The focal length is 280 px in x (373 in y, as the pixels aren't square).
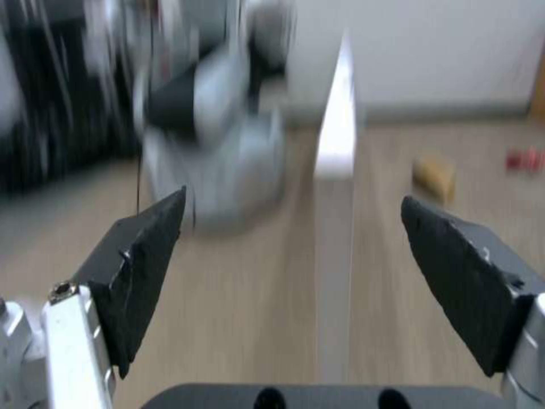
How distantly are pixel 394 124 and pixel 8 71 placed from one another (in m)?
2.326

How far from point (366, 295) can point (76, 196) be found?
1370mm

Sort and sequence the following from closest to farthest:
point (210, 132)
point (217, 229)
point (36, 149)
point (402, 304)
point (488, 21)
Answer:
point (402, 304), point (210, 132), point (217, 229), point (36, 149), point (488, 21)

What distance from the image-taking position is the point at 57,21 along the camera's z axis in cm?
186.5

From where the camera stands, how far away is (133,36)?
103.8 cm

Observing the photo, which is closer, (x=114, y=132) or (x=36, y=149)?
(x=36, y=149)

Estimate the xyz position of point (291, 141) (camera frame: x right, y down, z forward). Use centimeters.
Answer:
(10.5, -27.0, 161.6)

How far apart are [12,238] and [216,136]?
0.887m

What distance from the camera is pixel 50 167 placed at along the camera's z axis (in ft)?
4.421

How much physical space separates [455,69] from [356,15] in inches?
25.39

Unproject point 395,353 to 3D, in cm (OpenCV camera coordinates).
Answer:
(25.6, 23.6, 57.6)

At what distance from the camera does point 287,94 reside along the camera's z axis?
6.178ft

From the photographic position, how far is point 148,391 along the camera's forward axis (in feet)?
1.822

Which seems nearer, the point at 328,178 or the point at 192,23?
the point at 328,178

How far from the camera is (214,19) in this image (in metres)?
1.035

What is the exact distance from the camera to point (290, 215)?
102.0cm

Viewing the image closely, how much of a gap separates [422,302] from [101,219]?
3.873 feet

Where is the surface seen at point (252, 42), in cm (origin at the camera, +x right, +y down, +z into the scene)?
(-7.9, -45.8, 104.4)

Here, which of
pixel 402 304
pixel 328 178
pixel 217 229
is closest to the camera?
pixel 328 178

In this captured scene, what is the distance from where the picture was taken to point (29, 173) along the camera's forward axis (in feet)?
4.259

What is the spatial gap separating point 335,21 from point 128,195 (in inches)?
55.45

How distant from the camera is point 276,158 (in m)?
1.018
